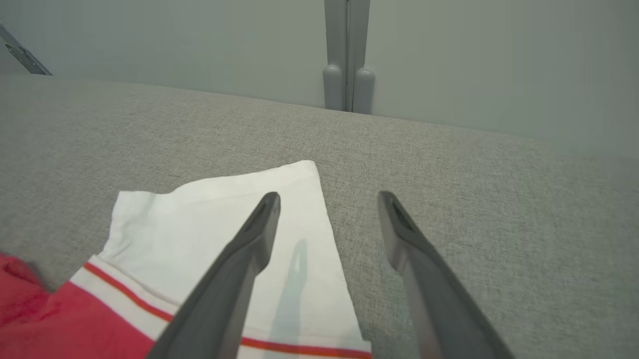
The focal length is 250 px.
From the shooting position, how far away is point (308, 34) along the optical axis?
1.423ft

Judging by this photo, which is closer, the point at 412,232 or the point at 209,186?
the point at 412,232

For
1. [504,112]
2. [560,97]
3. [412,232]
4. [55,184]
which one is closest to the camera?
[412,232]

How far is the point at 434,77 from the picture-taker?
42.8 centimetres

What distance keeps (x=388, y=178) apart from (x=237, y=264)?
5.10 inches

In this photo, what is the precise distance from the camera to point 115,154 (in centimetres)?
19.6

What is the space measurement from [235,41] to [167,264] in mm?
477

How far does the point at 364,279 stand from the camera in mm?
135

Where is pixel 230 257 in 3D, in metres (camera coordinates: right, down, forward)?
(-0.026, 0.023, 0.071)

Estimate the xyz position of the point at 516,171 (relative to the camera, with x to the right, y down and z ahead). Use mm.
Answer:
(143, -5, 176)

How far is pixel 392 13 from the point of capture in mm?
368

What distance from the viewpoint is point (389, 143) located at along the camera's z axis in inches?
7.80

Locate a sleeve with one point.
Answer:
(199, 225)

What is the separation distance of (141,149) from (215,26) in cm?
38.5

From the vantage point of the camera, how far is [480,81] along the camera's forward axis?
407 millimetres

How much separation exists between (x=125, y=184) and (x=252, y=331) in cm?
14.1

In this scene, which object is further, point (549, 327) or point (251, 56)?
point (251, 56)

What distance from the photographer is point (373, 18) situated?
38.4 centimetres
